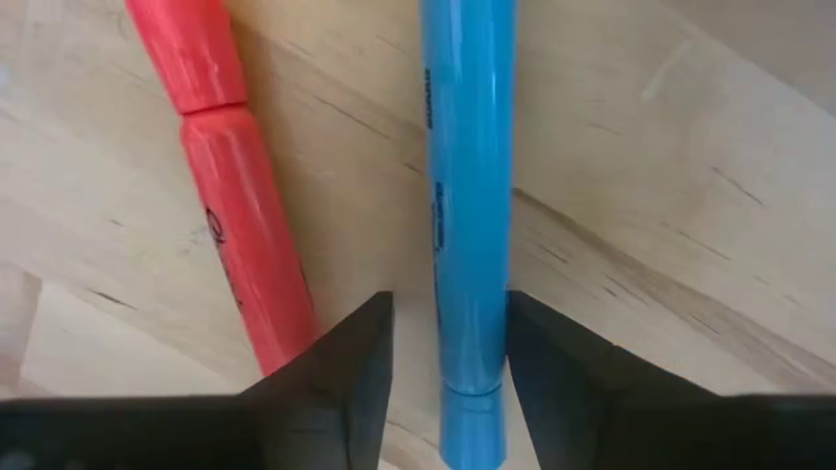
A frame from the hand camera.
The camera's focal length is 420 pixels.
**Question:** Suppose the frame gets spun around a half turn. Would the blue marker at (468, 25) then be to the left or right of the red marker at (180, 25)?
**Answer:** left

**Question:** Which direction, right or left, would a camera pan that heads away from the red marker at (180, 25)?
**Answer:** right

